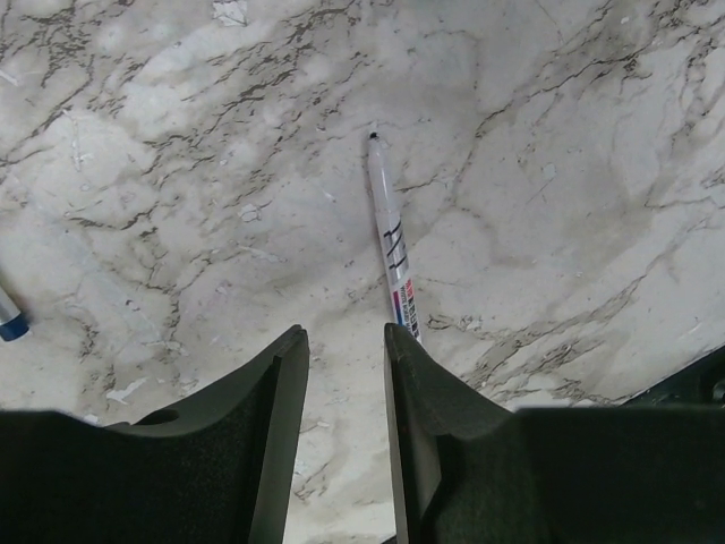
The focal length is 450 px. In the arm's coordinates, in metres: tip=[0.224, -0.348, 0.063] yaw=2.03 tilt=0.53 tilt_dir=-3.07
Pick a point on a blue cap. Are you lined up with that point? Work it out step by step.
Blue cap: at (14, 329)
Spot straight below the gripper: (325, 280)
Offset right in the image ≈ -0.117 m
Offset up in the image ≈ -0.006 m
Image right, in the arm's axes = (cos(yaw), sin(yaw)) = (cos(2.03), sin(2.03)) = (-0.443, 0.896)
Image up, in the arm's axes = (-sin(yaw), cos(yaw)) = (-0.896, -0.443)
Move = offset right · image right + offset up · image up = -0.117 · (-0.443, 0.896) + (-0.006) · (-0.896, -0.443) = (0.057, -0.102) m
Target = tip + move = (0.224, -0.348) + (0.057, -0.102) = (0.281, -0.450) m
Length of the move = √(0.057² + (-0.102)²) = 0.117 m
Lined up (within 0.02 m)? 0.117 ≥ 0.02, so no
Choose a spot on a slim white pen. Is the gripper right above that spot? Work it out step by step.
Slim white pen: at (383, 193)
Spot straight below the gripper: (325, 280)
Offset right in the image ≈ 0.024 m
Offset up in the image ≈ 0.038 m
Image right, in the arm's axes = (cos(yaw), sin(yaw)) = (cos(2.03), sin(2.03)) = (-0.443, 0.896)
Image up, in the arm's axes = (-sin(yaw), cos(yaw)) = (-0.896, -0.443)
Move = offset right · image right + offset up · image up = 0.024 · (-0.443, 0.896) + 0.038 · (-0.896, -0.443) = (-0.045, 0.005) m
Target = tip + move = (0.224, -0.348) + (-0.045, 0.005) = (0.179, -0.343) m
Length of the move = √((-0.045)² + 0.005²) = 0.045 m
Lined up (within 0.02 m)? 0.045 ≥ 0.02, so no
